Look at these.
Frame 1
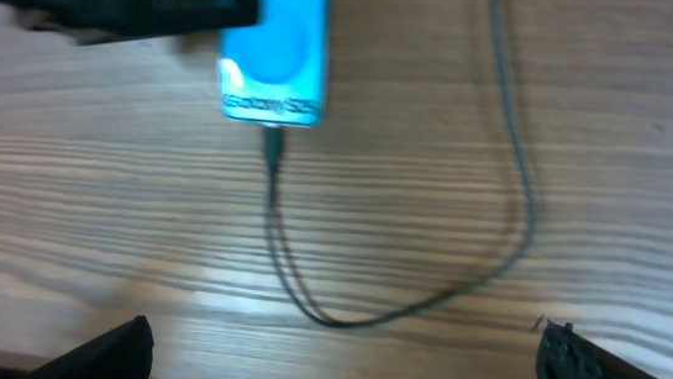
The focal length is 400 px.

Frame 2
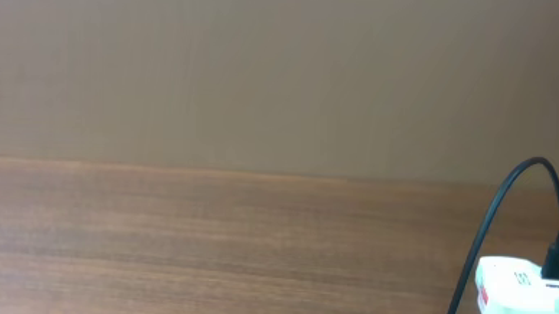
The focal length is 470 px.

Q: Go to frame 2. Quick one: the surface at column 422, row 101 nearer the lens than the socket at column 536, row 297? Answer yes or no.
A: no
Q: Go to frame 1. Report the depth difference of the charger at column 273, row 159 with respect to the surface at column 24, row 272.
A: -86 millimeters
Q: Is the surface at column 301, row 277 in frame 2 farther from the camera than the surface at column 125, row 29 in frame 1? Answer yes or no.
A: yes
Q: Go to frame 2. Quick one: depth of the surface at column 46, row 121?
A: 676 millimeters
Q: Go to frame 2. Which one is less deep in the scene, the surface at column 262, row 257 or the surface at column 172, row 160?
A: the surface at column 262, row 257
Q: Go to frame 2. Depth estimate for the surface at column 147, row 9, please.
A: 597 millimeters
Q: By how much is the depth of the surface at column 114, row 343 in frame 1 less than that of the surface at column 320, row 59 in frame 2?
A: 510 millimeters
